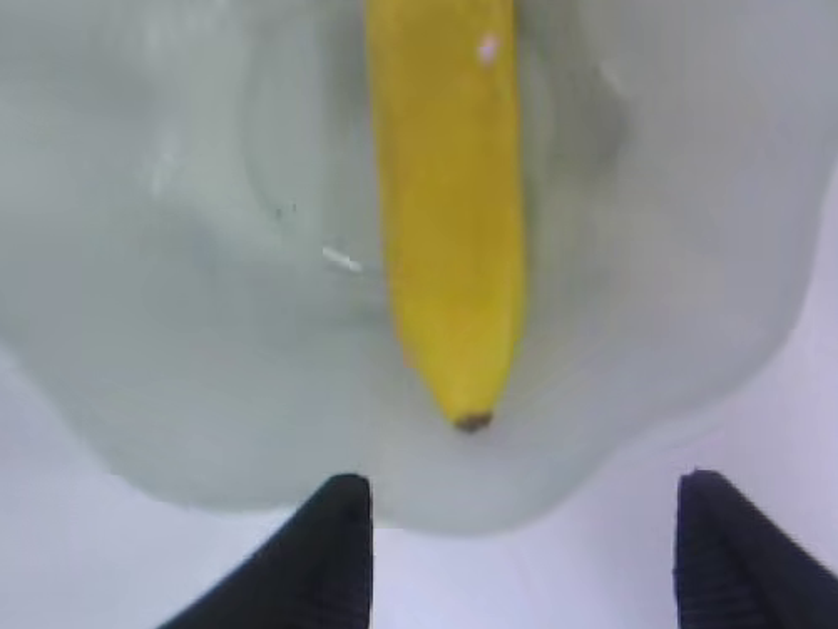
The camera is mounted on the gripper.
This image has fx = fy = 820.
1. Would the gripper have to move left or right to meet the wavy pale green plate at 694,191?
Right
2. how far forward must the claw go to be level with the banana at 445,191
4.0in
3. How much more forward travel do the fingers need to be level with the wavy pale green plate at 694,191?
5.5in
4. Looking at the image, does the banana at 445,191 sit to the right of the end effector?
No
